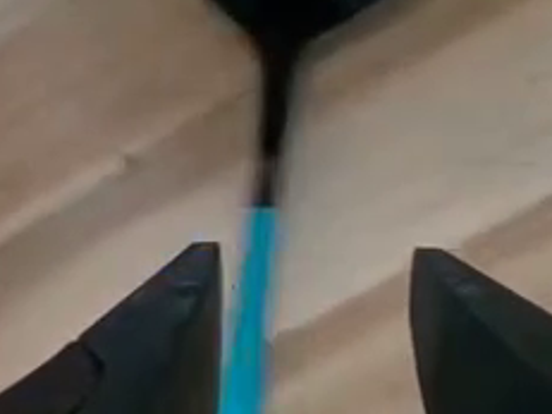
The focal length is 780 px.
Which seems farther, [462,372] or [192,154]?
[192,154]

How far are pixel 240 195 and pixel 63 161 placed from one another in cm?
2.9

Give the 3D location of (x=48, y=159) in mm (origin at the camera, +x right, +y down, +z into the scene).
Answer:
(-36, -8, 120)

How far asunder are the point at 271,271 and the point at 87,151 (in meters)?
0.038

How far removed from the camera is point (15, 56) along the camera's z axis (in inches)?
4.36

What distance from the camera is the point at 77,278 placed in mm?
133

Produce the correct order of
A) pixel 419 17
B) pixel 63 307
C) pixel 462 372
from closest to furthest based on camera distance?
pixel 462 372 < pixel 419 17 < pixel 63 307

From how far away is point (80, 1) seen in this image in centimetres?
10.7

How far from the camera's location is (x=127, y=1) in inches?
4.22

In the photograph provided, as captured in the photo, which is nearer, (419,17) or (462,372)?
(462,372)

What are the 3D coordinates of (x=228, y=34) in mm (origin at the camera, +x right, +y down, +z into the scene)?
(-7, -25, 110)

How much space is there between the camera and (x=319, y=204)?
12.6 cm

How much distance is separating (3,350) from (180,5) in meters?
0.073

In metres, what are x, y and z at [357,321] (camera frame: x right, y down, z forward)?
(0.014, 0.020, 0.142)

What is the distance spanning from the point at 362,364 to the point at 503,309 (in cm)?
6.5

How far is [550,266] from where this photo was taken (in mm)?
138

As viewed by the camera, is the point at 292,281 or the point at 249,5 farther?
the point at 292,281

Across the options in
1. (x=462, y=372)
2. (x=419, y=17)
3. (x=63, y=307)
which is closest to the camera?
(x=462, y=372)

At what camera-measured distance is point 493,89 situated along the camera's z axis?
0.117 metres

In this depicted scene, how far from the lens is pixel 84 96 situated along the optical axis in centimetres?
11.5

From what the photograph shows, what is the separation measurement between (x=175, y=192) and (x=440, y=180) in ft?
0.141

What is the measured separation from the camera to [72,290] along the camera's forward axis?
0.135 meters

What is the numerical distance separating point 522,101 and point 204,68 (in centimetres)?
4.9
